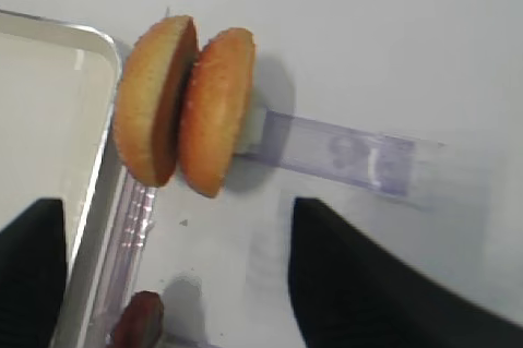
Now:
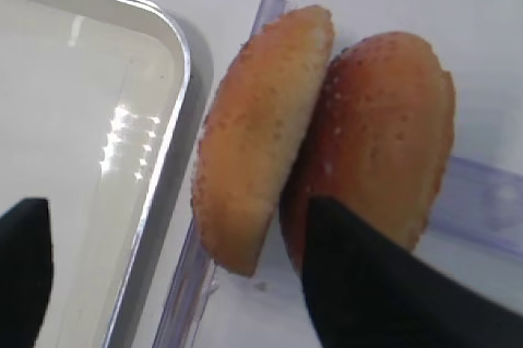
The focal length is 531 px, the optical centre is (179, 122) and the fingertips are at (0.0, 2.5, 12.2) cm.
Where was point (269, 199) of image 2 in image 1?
[148, 115]
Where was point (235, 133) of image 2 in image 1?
[128, 81]
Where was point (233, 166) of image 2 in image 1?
[127, 99]
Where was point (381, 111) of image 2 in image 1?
[214, 66]
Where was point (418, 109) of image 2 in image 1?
[233, 62]
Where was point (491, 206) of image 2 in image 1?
[336, 152]
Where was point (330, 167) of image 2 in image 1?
[190, 103]
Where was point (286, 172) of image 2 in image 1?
[156, 99]
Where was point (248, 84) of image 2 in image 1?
[136, 55]
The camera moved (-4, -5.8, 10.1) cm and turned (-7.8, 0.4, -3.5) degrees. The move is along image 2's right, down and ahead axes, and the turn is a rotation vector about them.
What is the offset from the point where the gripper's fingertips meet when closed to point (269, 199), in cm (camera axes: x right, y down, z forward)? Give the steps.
Same point in image 1: (148, 115)
Lens distortion: small
Corrected for the turn = (148, 115) rotated by (7.8, -0.4, 3.5) degrees = (147, 40)
Shift in y = 40 − 199 = -159 px
Pixels from centre = 40 − 122 = -82 px
Depth = (focal length × move down − pixels from centre × move ahead) / shift = (531 × (-5.8) − (-82) × 10.1) / (-159) = (-3079.8 − (-828.2)) / (-159) = -2251.6 / (-159) = 14.2 cm
Right of the camera = (x − centre x) × depth / focal length = (269 − 179) × 14.2 / 531 = 2.4 cm
Down from the camera = (y − centre y) × depth / focal length = (199 − 122) × 14.2 / 531 = 2.1 cm
Offset = (right, down, depth) − fingertips = (2.4, 2.1, 14.2) − (0.0, 2.5, 12.2) = (2.4, -0.4, 2.0) cm
Between the fingers? no
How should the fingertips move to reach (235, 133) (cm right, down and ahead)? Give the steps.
Same point in image 1: (128, 81)
Lens distortion: small
Corrected for the turn = (128, 81) rotated by (7.8, -0.4, 3.5) degrees = (128, 4)
Shift in y = 4 − 133 = -129 px
Pixels from centre = 4 − 122 = -118 px
Depth = (focal length × move down − pixels from centre × move ahead) / shift = (531 × (-5.8) − (-118) × 10.1) / (-129) = (-3079.8 − (-1191.8)) / (-129) = -1888 / (-129) = 14.6 cm
Right of the camera = (x − centre x) × depth / focal length = (235 − 179) × 14.6 / 531 = 1.5 cm
Down from the camera = (y − centre y) × depth / focal length = (133 − 122) × 14.6 / 531 = 0.3 cm
Offset = (right, down, depth) − fingertips = (1.5, 0.3, 14.6) − (0.0, 2.5, 12.2) = (1.5, -2.2, 2.4) cm
Between the fingers? no
